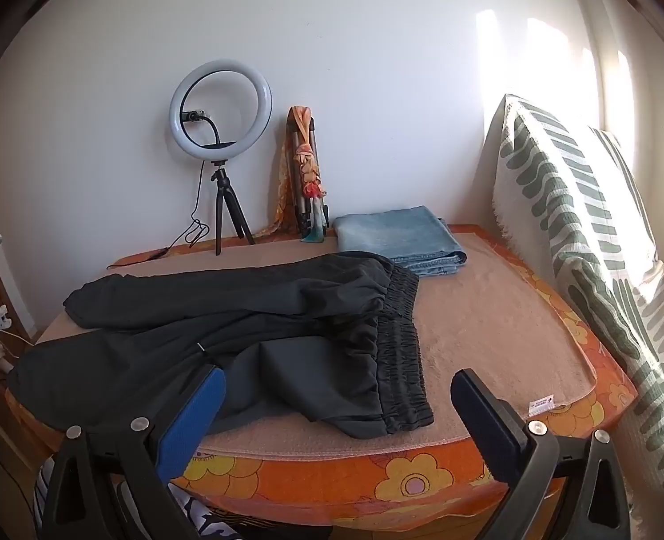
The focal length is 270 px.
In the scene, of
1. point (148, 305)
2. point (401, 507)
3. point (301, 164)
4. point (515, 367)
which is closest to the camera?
point (401, 507)

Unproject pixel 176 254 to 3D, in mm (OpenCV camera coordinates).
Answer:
(-433, -47, 673)

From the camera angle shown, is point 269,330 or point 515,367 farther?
point 269,330

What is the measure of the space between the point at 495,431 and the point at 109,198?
1.035 m

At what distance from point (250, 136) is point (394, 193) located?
1.304 feet

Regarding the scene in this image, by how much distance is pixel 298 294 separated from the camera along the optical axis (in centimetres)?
37.6

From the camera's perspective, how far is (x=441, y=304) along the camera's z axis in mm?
407

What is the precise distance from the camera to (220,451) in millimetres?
213

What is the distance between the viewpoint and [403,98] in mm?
582

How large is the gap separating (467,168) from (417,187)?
163mm

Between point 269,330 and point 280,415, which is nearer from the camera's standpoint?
point 280,415

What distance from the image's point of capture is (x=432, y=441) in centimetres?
21.4

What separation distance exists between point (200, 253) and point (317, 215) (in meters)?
0.327

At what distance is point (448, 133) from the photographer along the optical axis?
24.56 inches

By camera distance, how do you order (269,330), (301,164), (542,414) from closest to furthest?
(542,414) → (269,330) → (301,164)

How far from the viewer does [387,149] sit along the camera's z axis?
64.9cm

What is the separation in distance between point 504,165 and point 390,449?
2.331ft

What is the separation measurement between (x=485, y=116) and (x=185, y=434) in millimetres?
862

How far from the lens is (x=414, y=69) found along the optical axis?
1.773 ft

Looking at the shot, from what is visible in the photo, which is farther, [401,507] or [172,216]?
[172,216]

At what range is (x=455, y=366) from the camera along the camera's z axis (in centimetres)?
29.5

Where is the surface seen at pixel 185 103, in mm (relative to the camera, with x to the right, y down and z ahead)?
(-392, -453, 557)

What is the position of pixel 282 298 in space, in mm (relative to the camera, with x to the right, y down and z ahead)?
(-68, 39, 369)
